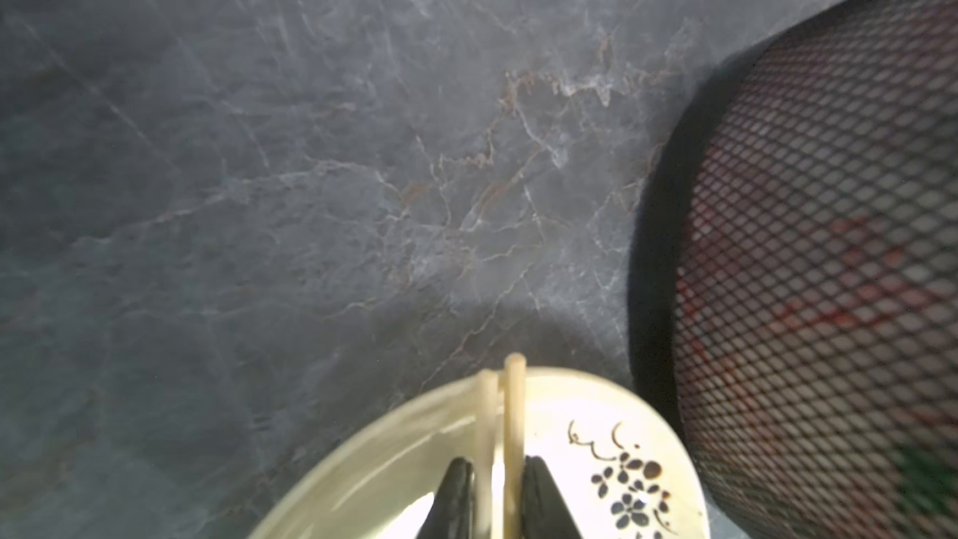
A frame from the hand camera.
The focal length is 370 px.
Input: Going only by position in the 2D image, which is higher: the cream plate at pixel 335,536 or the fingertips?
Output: The fingertips
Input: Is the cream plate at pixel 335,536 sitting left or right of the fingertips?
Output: Left
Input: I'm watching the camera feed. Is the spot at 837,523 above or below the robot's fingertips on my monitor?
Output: Below
